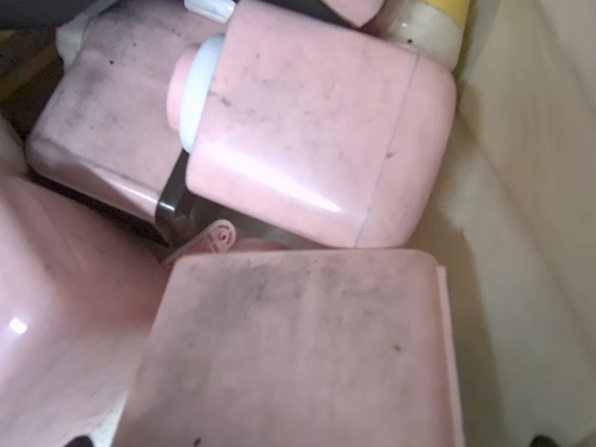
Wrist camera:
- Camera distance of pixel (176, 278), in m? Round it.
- Roughly 0.11 metres
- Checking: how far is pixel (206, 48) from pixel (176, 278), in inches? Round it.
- Roughly 2 inches
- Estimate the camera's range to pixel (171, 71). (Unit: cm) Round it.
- Roughly 15 centimetres
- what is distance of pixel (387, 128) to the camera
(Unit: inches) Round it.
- Roughly 4 inches
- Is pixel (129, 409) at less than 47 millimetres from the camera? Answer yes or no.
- No
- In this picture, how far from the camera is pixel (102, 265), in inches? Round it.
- Roughly 5 inches
